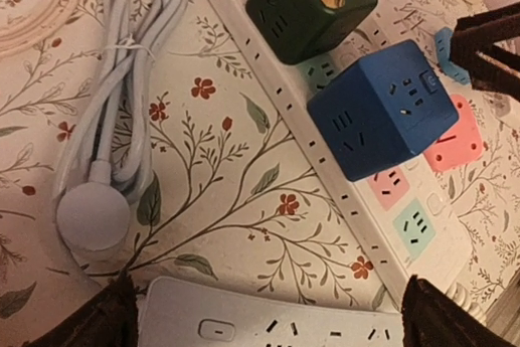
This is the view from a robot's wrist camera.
[request] Picture a shutter sliding down over the image from the top. Which gets covered first: the power strip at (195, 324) or the blue cube socket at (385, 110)?
[reply] the blue cube socket
[request] Which direction, left or right, would the power strip need to go to end up on the other side of the blue cube socket as seen by the camera?
[reply] right
[request] If this photo were turned upside down, would the blue cube socket show up to the left or right of the power strip?
[reply] left
